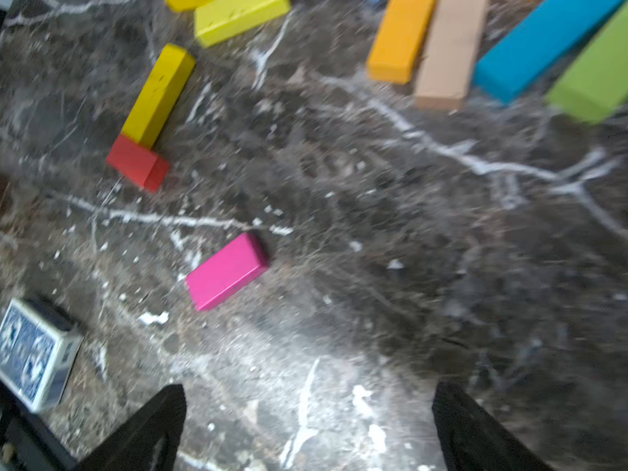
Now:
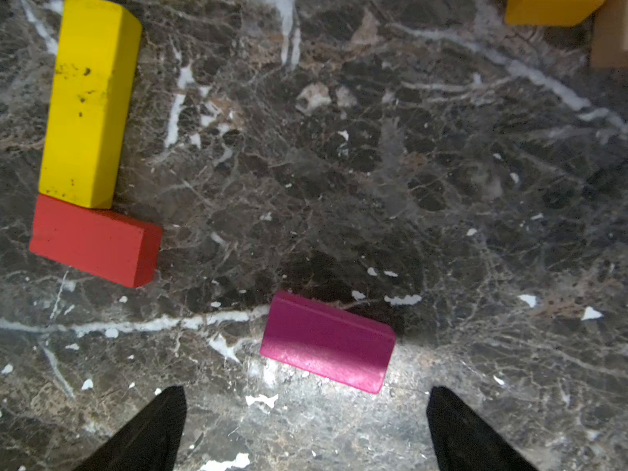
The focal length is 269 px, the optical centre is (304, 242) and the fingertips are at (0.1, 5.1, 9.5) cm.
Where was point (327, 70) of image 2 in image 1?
[273, 93]
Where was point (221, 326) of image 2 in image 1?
[180, 226]
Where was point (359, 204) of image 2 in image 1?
[271, 167]
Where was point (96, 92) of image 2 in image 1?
[160, 88]
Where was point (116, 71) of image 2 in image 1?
[173, 79]
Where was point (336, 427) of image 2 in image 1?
[222, 308]
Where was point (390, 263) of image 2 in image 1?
[279, 205]
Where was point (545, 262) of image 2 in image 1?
[370, 222]
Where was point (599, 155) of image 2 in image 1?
[414, 159]
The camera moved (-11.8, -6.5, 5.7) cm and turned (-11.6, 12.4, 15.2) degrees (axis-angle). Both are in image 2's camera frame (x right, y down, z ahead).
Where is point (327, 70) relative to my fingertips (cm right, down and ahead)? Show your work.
Same point in image 1: (273, 93)
Lens distortion: small
With the camera's turn undone = (273, 93) rotated by (11.6, -12.4, -15.2) degrees = (146, 23)
Parallax in x = 146 - 327 = -181 px
Pixels from centre = 146 - 304 = -158 px
Depth = (focal length * move right - pixels from centre * move ahead) / parallax = (269 * (-11.8) - (-158) * 5.7) / (-181) = (-3174.2 - (-900.6)) / (-181) = -2273.6 / (-181) = 12.6 cm
Right of the camera ~ 1.1 cm
Down from the camera ~ -7.6 cm
From the fingertips = (right, down, depth) - fingertips = (1.1, -7.6, 12.6) - (0.1, 5.1, 9.5) = (1.0, -12.7, 3.1) cm
Is that point where the fingertips would close? no
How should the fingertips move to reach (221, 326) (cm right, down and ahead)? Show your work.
Same point in image 1: (180, 226)
Lens distortion: small
With the camera's turn undone = (180, 226) rotated by (11.6, -12.4, -15.2) degrees = (89, 212)
Parallax in x = 89 - 221 = -132 px
Pixels from centre = 89 - 304 = -215 px
Depth = (focal length * move right - pixels from centre * move ahead) / parallax = (269 * (-11.8) - (-215) * 5.7) / (-132) = (-3174.2 - (-1225.5)) / (-132) = -1948.7 / (-132) = 14.8 cm
Right of the camera ~ -4.6 cm
Down from the camera ~ 4.3 cm
From the fingertips = (right, down, depth) - fingertips = (-4.6, 4.3, 14.8) - (0.1, 5.1, 9.5) = (-4.7, -0.8, 5.3) cm
Is that point where the fingertips would close? no
